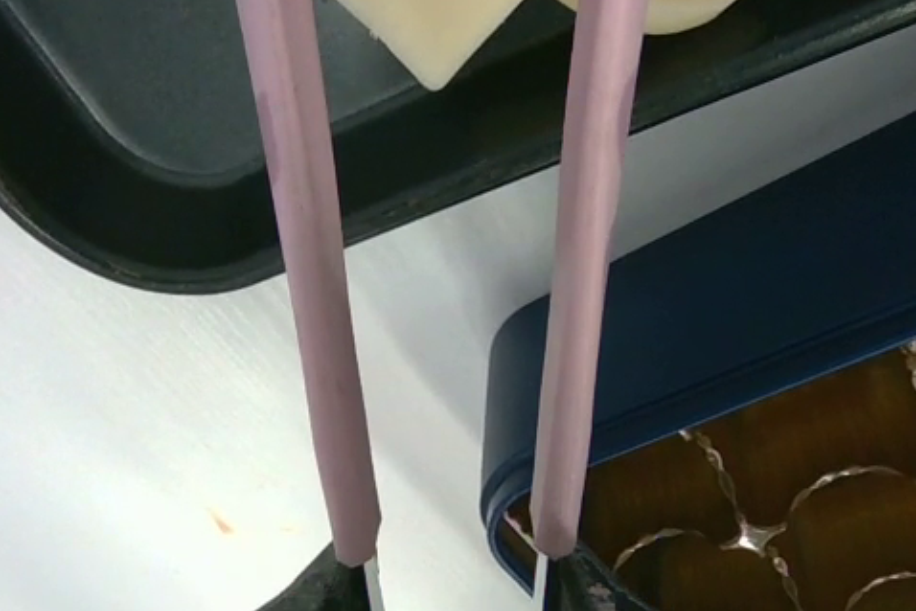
remaining stroke from the fingertips to the black tray at [69, 67] (metres): 0.09
lateral correction for the black tray at [69, 67]: left
